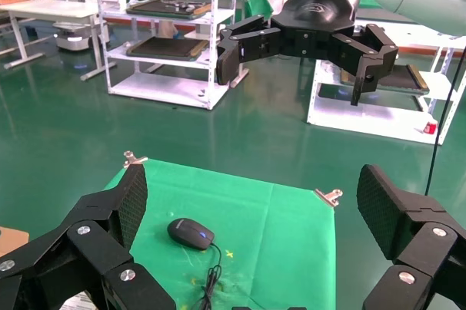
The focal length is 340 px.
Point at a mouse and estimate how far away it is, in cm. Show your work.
Pixel: (188, 232)
Opposite edges: (168, 225), (212, 240)
Size in pixels = √((212 - 168)² + (240 - 225)²) = 46 px
True size ≈ 10.1 cm
Depth = focal length · true size / size in pixels = 340 · 10.1 / 46 = 74.7 cm
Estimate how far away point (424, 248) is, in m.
0.10
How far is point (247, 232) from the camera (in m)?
0.77
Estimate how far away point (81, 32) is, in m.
3.98
